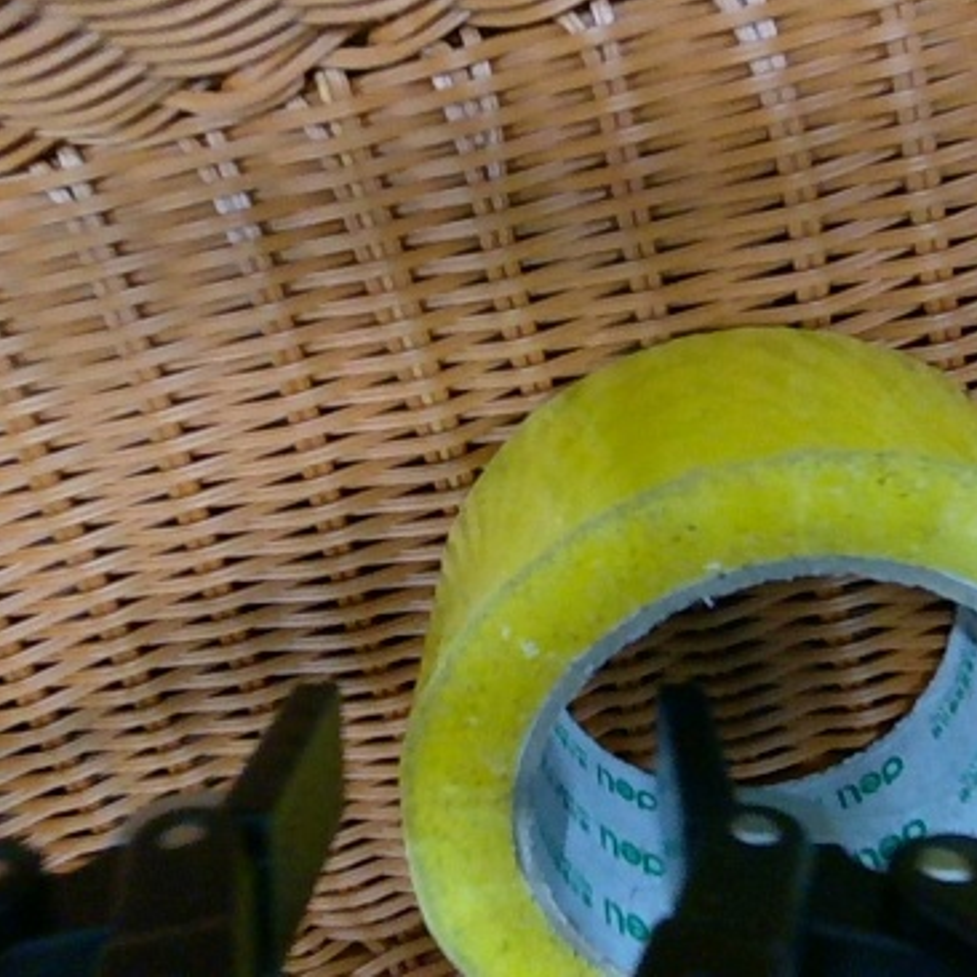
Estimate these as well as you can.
horizontal and vertical gripper correction for the brown basket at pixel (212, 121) - 0.042 m left, 0.097 m up
horizontal and vertical gripper correction for the tape - 0.030 m right, 0.051 m up
